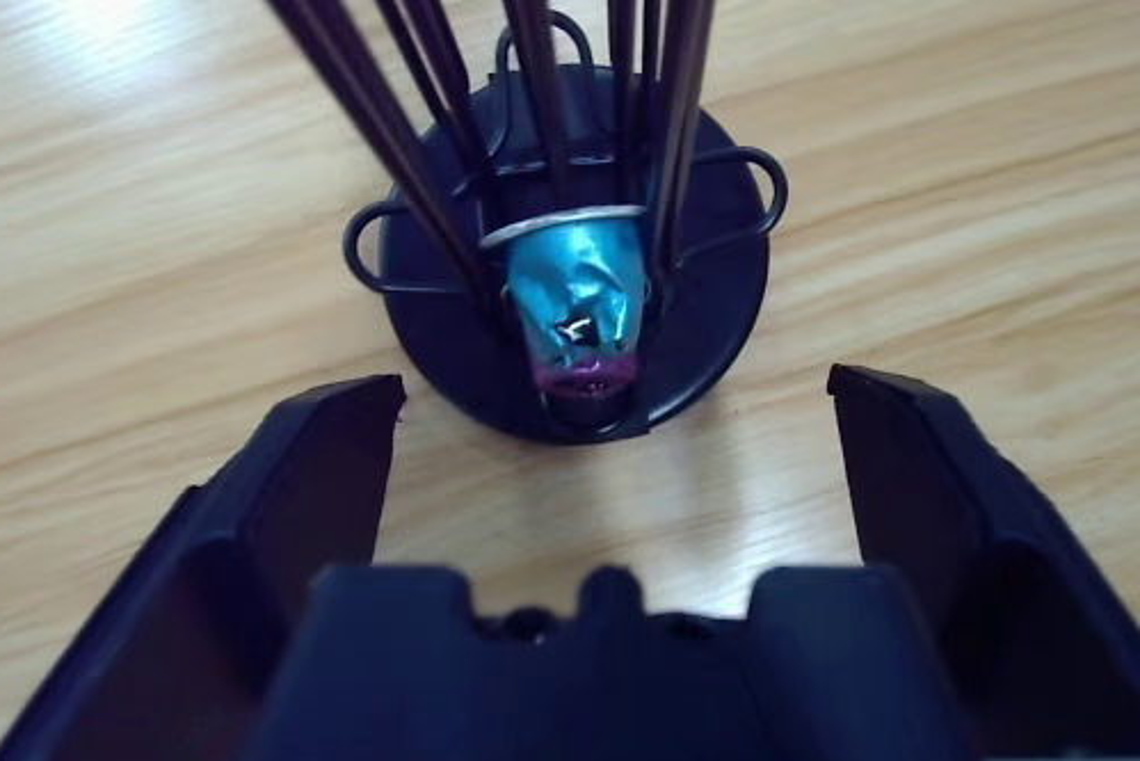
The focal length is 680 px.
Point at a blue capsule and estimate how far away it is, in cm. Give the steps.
Position in the image: (581, 305)
Endpoints: (519, 319), (646, 293)
Span in pixels = sqrt((646 - 519)^2 + (319 - 293)^2) = 130 px
Real span ≈ 2.8 cm
Depth = focal length * real span / span in pixels = 680 * 2.8 / 130 = 14.6 cm
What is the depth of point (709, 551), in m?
0.188
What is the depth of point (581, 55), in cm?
19.6
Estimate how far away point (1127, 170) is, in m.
0.199
